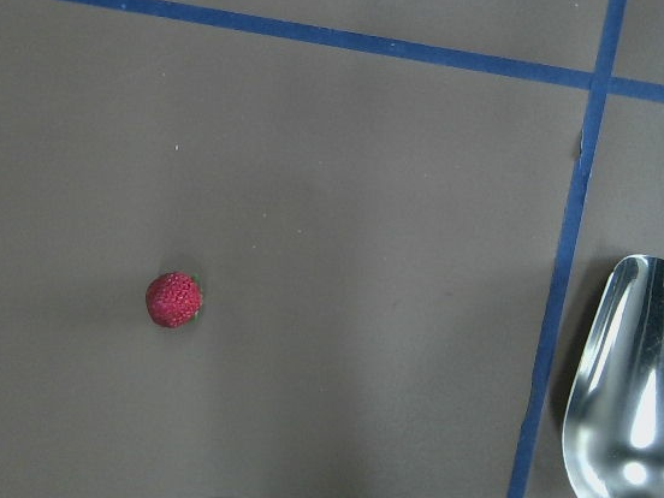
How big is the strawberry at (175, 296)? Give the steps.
Actual span ≈ 3.0 cm
Opposite edges: (148, 311), (197, 286)
Span in pixels = √((197 - 148)² + (311 - 286)²) = 55 px
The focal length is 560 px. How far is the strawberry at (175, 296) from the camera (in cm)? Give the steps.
Distance from the camera = focal length · actual span / span in pixels = 560 · 3.0 / 55 = 30.5 cm
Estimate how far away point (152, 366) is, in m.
0.341
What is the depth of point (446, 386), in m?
0.333
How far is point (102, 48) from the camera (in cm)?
33.5
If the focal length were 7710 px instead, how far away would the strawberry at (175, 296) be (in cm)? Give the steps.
Distance from the camera = focal length · actual span / span in pixels = 7710 · 3.0 / 55 = 420.5 cm
